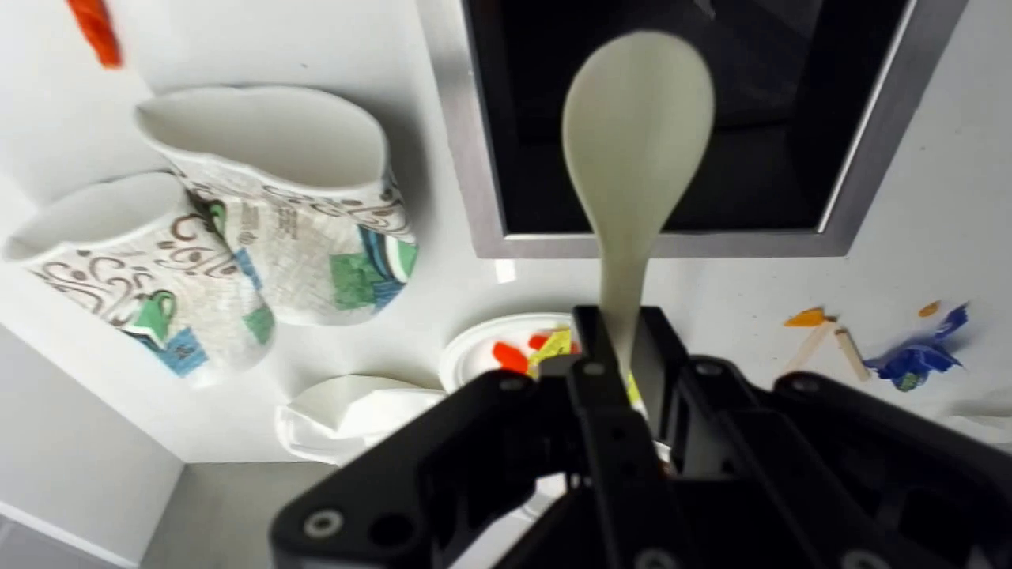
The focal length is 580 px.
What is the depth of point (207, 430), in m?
0.524
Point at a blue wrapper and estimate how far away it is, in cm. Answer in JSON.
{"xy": [917, 356], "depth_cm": 33.7}
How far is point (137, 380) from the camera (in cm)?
46.6
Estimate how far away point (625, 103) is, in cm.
15.4
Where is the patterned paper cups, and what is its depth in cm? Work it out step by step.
Location: (307, 228)
Edge pixels: (230, 88), (387, 303)
Size in the image = √((387 - 230)² + (303 - 88)²) = 266 px
Real size ≈ 11.6 cm
Distance from the camera = focal length · real size / size in the image = 580 · 11.6 / 266 = 25.3 cm
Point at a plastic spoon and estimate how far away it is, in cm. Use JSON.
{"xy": [639, 118], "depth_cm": 15.5}
